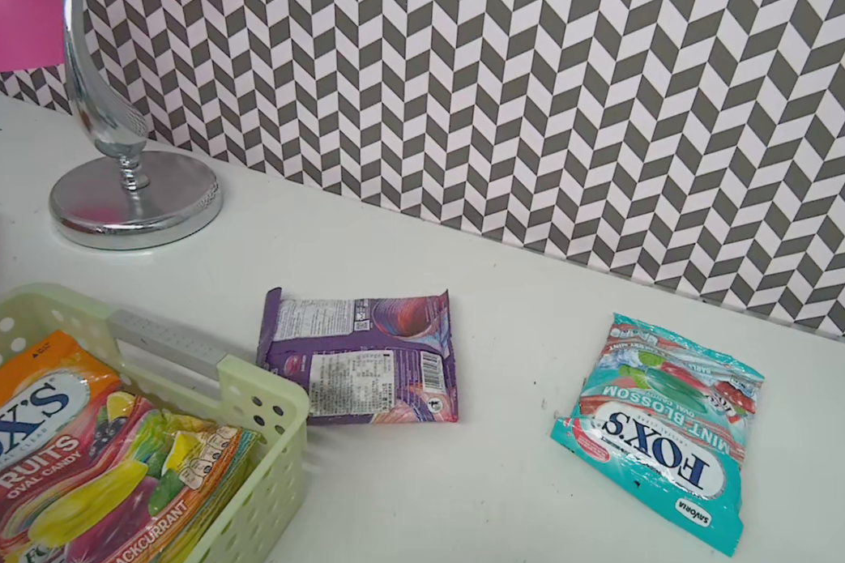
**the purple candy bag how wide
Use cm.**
15.4 cm

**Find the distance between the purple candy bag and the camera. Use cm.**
42.5 cm

